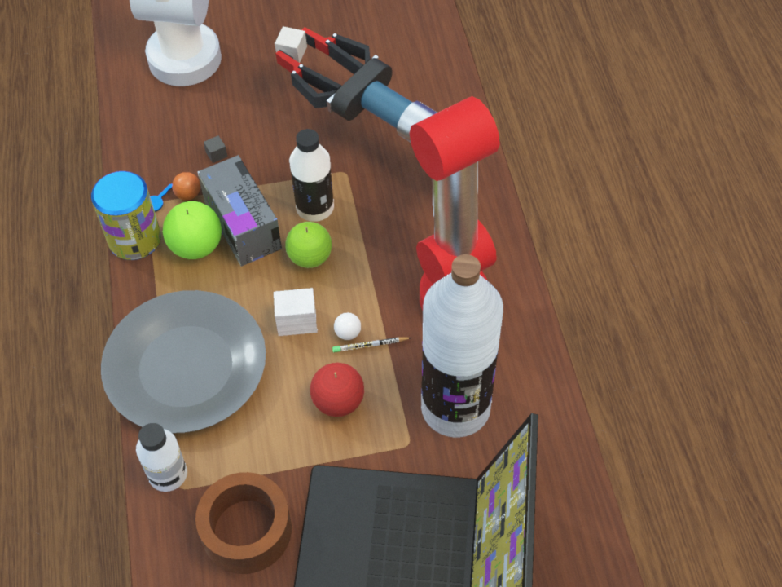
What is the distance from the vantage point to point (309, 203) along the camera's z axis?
1584mm

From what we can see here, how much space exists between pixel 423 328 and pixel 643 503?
1.23m

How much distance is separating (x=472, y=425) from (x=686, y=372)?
4.042ft

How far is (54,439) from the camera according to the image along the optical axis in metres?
2.44

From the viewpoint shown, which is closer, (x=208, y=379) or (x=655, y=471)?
(x=208, y=379)

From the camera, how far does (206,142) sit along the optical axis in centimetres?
167.1

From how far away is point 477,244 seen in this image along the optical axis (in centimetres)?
142.4

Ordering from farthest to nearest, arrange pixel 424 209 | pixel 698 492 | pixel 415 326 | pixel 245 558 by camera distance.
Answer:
pixel 698 492, pixel 424 209, pixel 415 326, pixel 245 558

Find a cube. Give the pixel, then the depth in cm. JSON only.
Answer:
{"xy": [215, 149], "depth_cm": 166.3}

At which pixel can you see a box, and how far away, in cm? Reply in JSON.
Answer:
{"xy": [240, 210], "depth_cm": 154.3}

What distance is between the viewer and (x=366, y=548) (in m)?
1.34

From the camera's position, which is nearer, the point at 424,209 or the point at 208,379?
the point at 208,379

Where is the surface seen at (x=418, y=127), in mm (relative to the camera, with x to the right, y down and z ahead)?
(30, -183, 1265)

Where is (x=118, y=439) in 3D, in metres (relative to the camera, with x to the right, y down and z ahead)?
(-0.581, 0.310, 2.442)

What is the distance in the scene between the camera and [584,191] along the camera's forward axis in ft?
9.17

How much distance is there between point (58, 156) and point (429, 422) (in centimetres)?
177.2

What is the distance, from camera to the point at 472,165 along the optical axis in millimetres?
1300

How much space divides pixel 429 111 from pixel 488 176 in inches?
6.69

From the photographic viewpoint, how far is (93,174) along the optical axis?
112.00 inches
